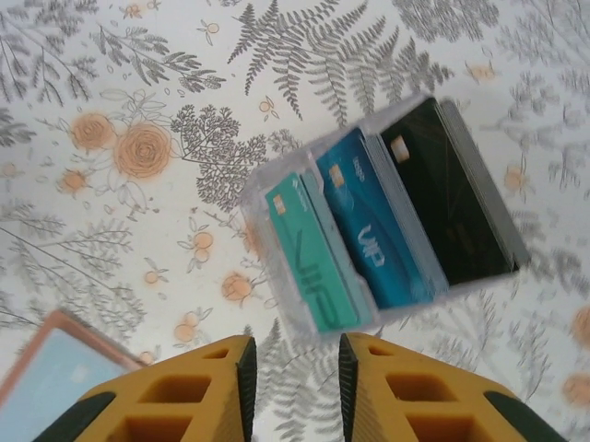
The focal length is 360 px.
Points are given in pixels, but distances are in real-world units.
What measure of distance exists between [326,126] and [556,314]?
0.627 feet

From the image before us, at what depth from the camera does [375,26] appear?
0.260 meters

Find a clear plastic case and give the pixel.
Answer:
(300, 158)

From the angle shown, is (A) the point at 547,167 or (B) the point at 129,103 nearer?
(A) the point at 547,167

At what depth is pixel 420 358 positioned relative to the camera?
0.076 meters

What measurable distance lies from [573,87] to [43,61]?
38.1cm

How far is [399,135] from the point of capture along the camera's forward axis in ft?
0.620

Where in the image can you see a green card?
[309,253]

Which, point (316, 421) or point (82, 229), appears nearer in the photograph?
point (316, 421)

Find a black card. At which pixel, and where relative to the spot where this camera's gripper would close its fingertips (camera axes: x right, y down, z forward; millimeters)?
[447, 193], offset (73, -47, 81)

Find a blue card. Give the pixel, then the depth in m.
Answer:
[373,230], 0.189 m

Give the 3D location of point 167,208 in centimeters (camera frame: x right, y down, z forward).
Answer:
(-8.8, -0.8, 24.9)

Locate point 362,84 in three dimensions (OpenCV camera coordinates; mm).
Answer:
(47, -96, 254)

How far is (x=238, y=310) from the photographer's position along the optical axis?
23.7cm

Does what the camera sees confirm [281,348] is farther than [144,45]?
No

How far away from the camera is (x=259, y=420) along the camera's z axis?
0.227 metres

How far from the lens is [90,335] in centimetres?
23.5

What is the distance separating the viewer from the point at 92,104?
0.262m

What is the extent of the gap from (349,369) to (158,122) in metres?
0.234

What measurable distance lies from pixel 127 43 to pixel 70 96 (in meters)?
0.057

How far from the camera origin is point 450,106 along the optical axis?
0.564ft
